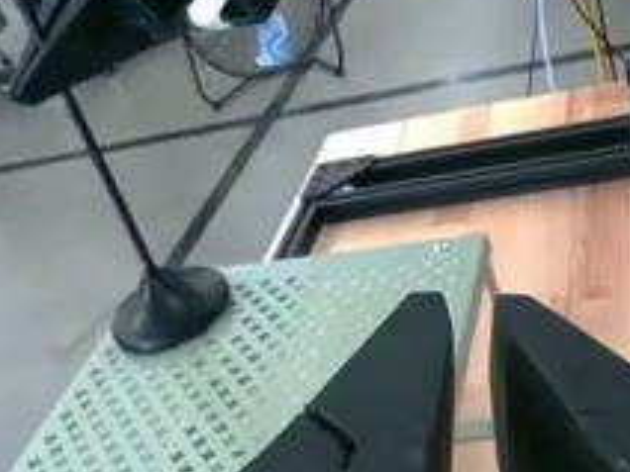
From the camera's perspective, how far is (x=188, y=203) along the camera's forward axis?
301.6 centimetres

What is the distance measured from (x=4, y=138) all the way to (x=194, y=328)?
379.0cm

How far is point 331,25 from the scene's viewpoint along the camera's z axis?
12.407 feet

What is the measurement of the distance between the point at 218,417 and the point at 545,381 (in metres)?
0.39

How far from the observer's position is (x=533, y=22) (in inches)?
129.07

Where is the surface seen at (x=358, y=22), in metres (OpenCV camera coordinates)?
(0.181, -0.881, 3.903)

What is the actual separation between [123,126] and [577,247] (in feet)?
10.59

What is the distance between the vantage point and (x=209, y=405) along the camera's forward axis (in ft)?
1.55

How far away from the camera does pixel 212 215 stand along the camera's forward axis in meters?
2.90

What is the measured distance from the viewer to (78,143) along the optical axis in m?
3.76

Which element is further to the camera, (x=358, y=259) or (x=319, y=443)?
(x=358, y=259)

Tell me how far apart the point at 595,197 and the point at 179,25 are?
40.0cm

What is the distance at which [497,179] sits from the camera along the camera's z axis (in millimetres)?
792

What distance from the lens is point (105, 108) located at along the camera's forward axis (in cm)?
400.4

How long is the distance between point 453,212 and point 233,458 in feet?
1.35

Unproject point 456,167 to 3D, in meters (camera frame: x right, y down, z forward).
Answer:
(0.125, -0.061, 0.841)

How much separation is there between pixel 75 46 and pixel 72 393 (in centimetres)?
18.3

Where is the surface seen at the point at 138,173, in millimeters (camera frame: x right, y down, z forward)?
(-599, -219, 3345)

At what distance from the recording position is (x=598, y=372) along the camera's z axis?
84 mm
